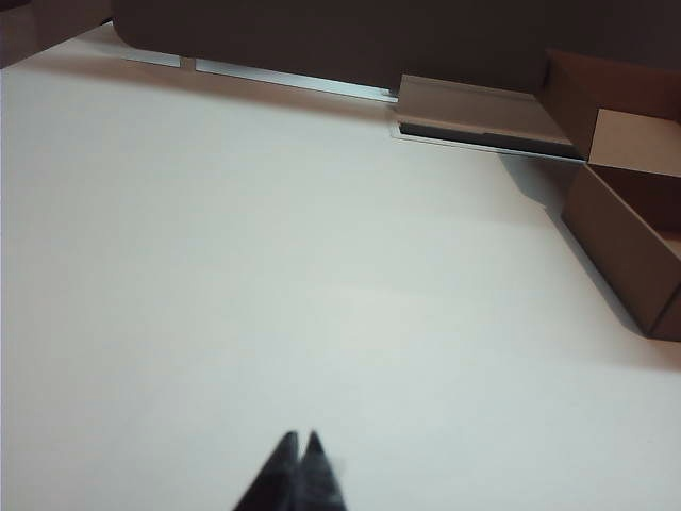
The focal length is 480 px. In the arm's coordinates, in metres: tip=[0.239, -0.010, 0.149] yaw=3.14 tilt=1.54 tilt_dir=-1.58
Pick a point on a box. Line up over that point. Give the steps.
Box: pixel (628, 250)
Going straight down, the gripper lands: below the picture
Gap right in the picture ≈ 0.250 m
Gap up in the picture ≈ 0.285 m
Picture right, in the arm's axes = (cos(yaw), sin(yaw)) = (cos(3.14), sin(3.14)) = (-1.000, 0.002)
Picture up, in the arm's axes = (-sin(yaw), cos(yaw)) = (-0.002, -1.000)
Move = gap right × picture right + gap up × picture up = 0.250 × (-1.000, 0.002) + 0.285 × (-0.002, -1.000) = (-0.251, -0.284) m
New position = tip + move = (0.239, -0.010) + (-0.251, -0.284) = (-0.012, -0.294) m
Length of the move = √((-0.251)² + (-0.284)²) = 0.379 m
Lined up to begin with (within 0.02 m)? 0.379 ≥ 0.02, so no
